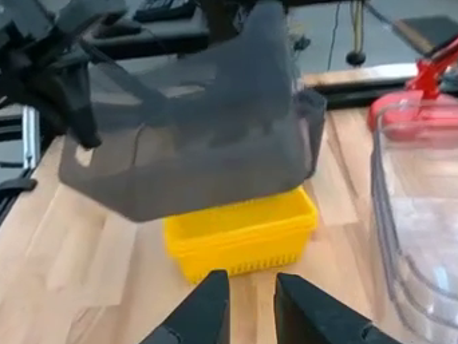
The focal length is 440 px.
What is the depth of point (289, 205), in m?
0.448
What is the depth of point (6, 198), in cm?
63.0
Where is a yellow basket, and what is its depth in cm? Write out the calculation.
Pixel: (239, 236)
Edge pixels: (167, 255), (317, 219)
Span in the image = sqrt((317 - 167)^2 + (255 - 219)^2) = 154 px
Real span ≈ 15.0 cm
Depth = focal length * real span / span in the image = 440 * 15.0 / 154 = 42.9 cm
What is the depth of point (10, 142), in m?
0.780
